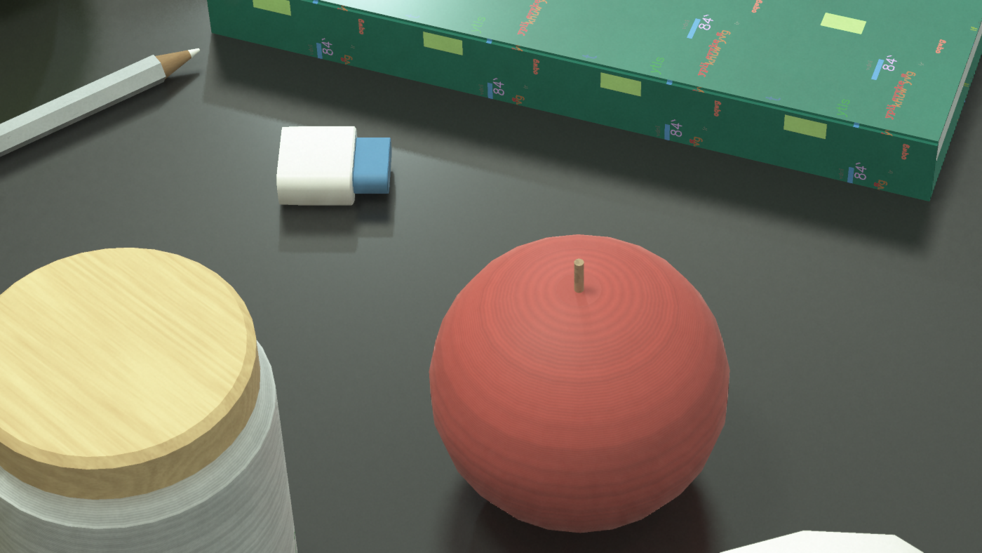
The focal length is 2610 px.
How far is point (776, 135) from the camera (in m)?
0.794
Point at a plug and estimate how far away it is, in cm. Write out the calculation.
Location: (330, 165)
Edges: (278, 165), (390, 165)
Size in the image = 390 - 278 = 112 px
Physical size: about 3.4 cm
Depth = focal length * physical size / size in the image = 2610 * 3.4 / 112 = 79.2 cm
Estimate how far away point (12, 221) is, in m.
0.796
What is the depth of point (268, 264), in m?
0.781
